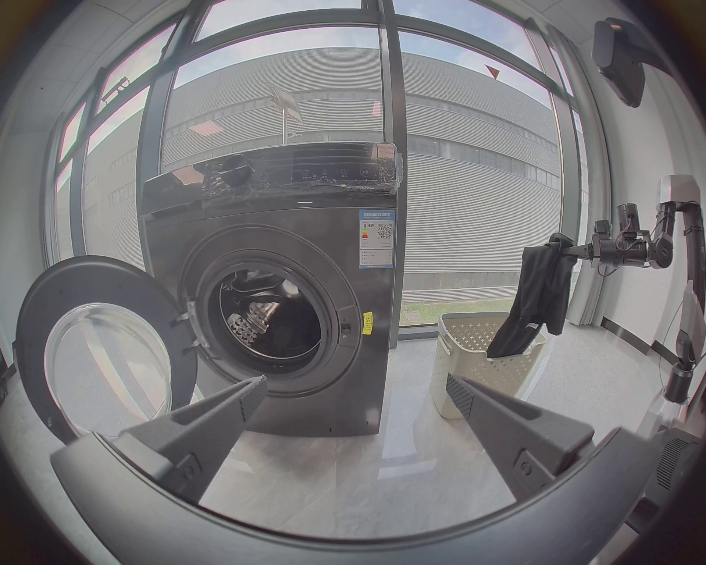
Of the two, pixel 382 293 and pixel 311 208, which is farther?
pixel 382 293

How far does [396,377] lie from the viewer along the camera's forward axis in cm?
84.3

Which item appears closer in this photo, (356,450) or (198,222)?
(198,222)

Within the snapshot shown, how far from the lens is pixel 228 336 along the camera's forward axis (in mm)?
467

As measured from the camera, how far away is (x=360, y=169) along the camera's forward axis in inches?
11.97

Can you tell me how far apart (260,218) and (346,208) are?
0.161 metres

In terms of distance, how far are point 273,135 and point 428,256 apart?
3.556 ft

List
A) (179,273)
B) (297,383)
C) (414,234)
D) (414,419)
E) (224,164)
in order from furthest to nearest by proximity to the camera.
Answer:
(414,234)
(414,419)
(297,383)
(179,273)
(224,164)

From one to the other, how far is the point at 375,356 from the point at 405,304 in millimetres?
748

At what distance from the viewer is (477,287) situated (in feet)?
3.697

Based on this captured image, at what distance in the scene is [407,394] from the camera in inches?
29.08

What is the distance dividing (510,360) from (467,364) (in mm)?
156

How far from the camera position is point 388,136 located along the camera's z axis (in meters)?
0.783

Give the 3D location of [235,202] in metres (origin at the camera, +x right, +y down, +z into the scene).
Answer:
(-0.223, -0.150, 0.310)

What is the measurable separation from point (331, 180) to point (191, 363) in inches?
21.10

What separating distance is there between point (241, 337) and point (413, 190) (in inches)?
38.86

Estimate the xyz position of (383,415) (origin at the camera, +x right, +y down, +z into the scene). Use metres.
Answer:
(0.115, 0.517, 0.638)

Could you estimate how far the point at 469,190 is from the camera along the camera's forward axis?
0.911m

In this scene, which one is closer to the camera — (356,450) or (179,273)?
(179,273)

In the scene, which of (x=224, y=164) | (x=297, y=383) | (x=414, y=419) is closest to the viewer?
(x=224, y=164)

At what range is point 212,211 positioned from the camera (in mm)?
312

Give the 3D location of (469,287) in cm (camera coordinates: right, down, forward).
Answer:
(75.4, 3.7, 112.2)

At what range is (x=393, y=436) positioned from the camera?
1.806ft
